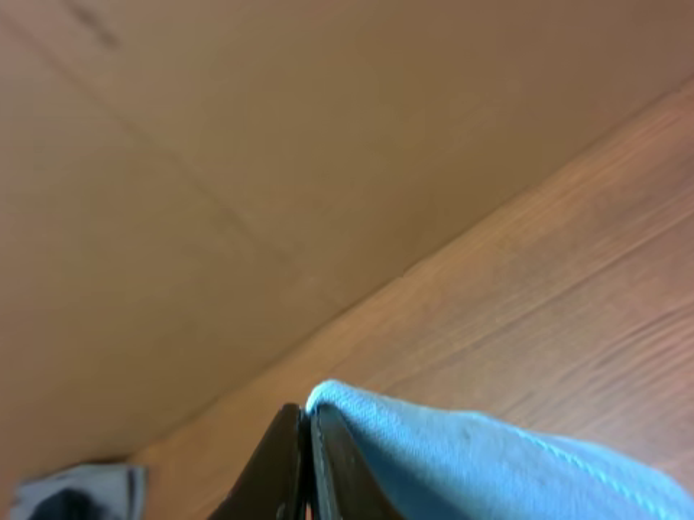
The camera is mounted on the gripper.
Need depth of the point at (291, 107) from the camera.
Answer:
Around 49.2 cm
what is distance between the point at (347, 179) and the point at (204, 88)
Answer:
Around 21.1 cm
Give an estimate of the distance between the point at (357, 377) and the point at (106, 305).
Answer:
Around 36.4 cm
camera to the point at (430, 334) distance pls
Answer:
Around 67.4 cm
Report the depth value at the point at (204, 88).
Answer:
Around 44.2 cm
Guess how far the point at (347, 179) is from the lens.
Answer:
Around 58.7 cm
